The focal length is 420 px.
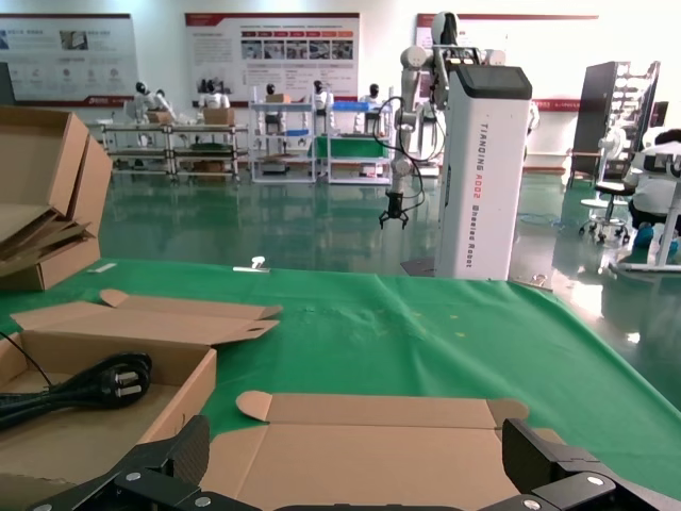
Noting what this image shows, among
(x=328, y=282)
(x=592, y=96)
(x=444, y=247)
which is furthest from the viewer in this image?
(x=592, y=96)

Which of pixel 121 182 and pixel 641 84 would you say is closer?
pixel 641 84

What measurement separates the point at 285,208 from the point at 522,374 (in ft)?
13.33

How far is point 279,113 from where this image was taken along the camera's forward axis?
17.918 ft

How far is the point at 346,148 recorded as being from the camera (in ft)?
16.97

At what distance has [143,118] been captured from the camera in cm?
572.5

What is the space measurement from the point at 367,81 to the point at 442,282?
5.54m

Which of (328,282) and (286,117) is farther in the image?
(286,117)

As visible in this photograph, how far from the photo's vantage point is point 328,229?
12.341 feet

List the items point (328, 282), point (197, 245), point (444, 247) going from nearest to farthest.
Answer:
1. point (328, 282)
2. point (444, 247)
3. point (197, 245)

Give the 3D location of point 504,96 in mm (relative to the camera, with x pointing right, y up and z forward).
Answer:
(596, 591, 1521)

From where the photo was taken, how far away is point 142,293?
72.3cm

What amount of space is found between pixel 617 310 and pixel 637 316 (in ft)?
0.32

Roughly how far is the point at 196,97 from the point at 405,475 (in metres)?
6.45

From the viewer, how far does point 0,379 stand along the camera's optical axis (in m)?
0.47

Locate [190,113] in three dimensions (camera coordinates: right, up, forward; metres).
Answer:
(-2.186, 2.075, 5.981)

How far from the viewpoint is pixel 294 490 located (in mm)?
346

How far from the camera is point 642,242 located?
3.29 m

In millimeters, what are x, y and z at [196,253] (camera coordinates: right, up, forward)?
(-1084, 25, 3088)

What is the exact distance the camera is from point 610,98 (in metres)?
4.88

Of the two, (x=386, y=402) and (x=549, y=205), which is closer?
(x=386, y=402)

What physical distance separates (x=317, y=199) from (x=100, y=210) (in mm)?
4057

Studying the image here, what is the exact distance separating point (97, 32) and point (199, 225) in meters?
3.95
